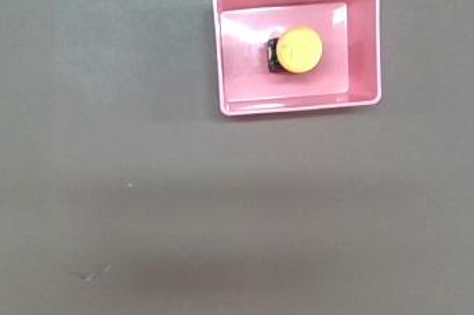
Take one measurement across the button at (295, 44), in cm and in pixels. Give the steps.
Physical size ~ 3.9 cm
Opposite edges: (295, 26), (295, 73)
Apparent size = 73 - 26 = 47 px
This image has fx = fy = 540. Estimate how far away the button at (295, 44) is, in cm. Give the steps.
Depth = focal length * physical size / apparent size = 540 * 3.9 / 47 = 44.8 cm
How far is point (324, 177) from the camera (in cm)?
56.2
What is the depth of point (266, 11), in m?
0.526
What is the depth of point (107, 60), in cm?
53.7
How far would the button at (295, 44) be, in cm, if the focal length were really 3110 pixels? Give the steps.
Depth = focal length * physical size / apparent size = 3110 * 3.9 / 47 = 258.1 cm
